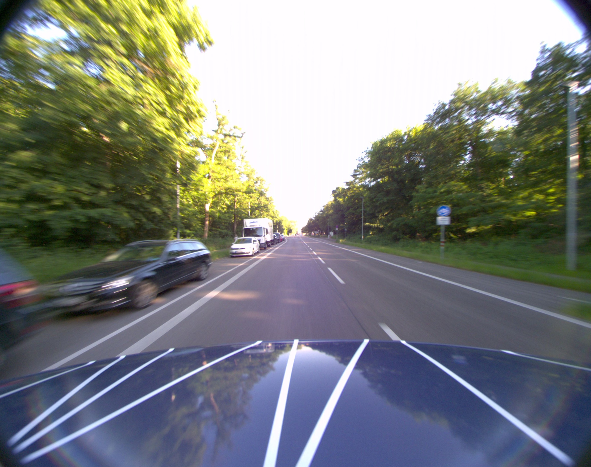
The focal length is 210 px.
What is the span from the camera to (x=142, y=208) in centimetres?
1195

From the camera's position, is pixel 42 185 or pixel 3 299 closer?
pixel 3 299

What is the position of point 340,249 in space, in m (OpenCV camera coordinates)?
(4.66, 1.42, 22.06)

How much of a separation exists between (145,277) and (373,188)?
94.6 feet

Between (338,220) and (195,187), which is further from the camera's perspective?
(338,220)

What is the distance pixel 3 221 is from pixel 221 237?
2358 centimetres

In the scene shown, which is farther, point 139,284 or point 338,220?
point 338,220

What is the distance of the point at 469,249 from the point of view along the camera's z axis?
602 inches

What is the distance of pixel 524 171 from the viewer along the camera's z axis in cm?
1457

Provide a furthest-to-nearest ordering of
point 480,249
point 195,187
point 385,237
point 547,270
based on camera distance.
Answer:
1. point 385,237
2. point 195,187
3. point 480,249
4. point 547,270

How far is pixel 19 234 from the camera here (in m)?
8.63

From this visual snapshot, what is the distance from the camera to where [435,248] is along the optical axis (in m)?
19.0

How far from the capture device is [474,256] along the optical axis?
47.2 ft

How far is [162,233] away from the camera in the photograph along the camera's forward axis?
1652 centimetres

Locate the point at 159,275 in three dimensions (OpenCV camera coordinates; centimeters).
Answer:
(-338, 97, 512)

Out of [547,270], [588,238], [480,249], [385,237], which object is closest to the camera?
[547,270]

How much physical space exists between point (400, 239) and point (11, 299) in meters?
32.1

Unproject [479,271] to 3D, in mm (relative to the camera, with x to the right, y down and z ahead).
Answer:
(8039, 1568, 9112)

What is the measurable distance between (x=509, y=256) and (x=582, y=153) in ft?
31.8

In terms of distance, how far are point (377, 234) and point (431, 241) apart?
12565 millimetres

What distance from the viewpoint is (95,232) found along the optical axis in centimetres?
999

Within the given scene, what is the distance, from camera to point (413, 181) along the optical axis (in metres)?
27.2

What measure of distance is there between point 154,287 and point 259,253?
1272cm
